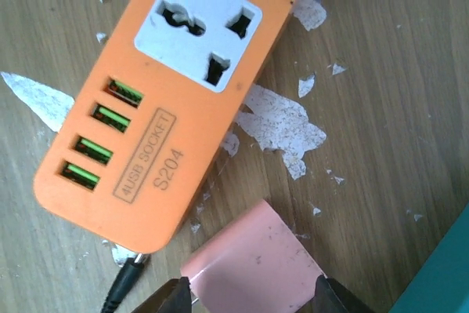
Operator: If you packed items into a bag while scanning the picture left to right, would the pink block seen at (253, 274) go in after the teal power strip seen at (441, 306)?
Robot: No.
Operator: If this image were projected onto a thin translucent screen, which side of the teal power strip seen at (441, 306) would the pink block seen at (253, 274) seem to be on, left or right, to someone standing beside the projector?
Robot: Left.
